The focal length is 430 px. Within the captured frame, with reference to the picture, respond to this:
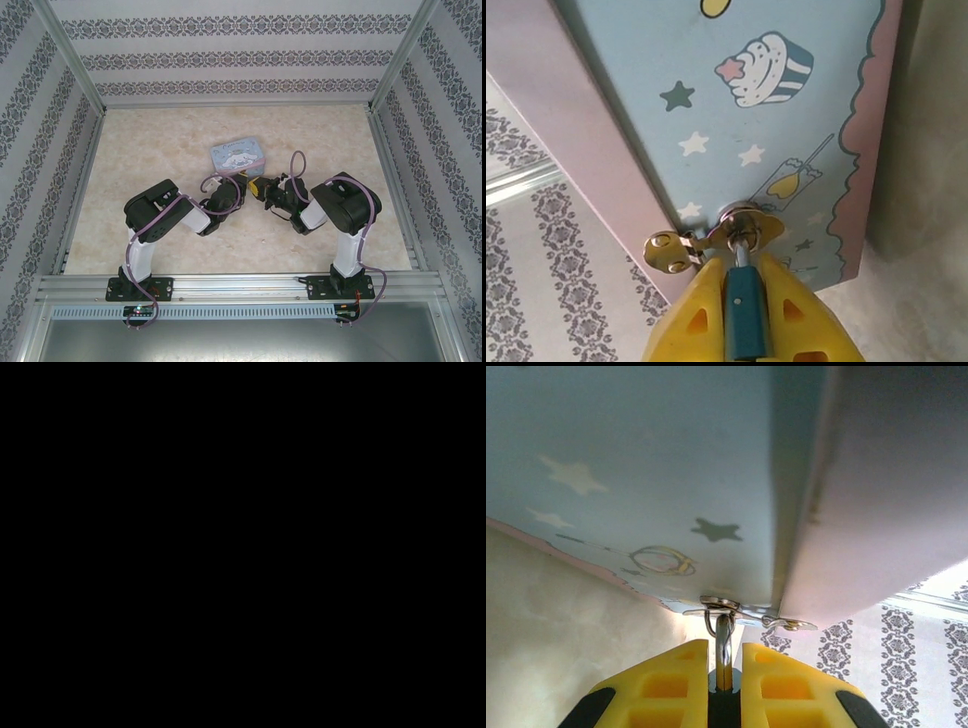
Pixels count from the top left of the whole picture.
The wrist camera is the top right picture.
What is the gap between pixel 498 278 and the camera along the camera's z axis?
77.9 cm

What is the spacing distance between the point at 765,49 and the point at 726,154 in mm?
27

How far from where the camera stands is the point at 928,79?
9.8cm

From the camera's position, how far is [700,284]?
0.10m

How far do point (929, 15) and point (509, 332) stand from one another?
2.734ft

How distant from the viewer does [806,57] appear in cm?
8.8

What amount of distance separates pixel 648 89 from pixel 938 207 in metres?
0.08

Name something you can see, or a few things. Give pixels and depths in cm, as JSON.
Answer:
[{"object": "teal key", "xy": [745, 321], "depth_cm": 9.3}]

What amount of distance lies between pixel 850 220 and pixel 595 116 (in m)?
0.09

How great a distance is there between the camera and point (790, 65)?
0.291 feet

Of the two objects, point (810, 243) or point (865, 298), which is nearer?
point (810, 243)

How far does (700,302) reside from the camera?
102mm

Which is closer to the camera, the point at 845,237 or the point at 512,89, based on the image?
the point at 512,89

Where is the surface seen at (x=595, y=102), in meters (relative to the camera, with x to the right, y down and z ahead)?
(-0.025, -0.015, 0.084)

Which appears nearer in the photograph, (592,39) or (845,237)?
(592,39)

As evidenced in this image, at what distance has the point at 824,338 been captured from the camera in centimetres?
9.9

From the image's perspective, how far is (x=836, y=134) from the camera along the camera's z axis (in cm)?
10.7

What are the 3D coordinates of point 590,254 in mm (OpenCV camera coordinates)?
(-247, 135, 782)
